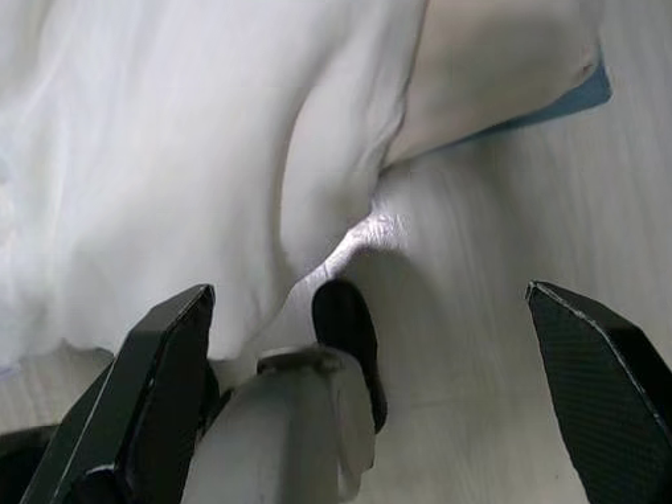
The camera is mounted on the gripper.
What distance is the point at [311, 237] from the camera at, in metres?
The camera is 0.219 metres from the point at [311, 237].
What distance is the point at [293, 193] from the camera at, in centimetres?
I'd say 20.6 centimetres.
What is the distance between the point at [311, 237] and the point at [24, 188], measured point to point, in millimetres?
It's about 111 millimetres.
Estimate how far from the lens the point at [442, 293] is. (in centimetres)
Maybe 63.4 centimetres.
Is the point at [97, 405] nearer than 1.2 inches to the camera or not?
no
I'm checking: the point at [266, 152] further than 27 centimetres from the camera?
no
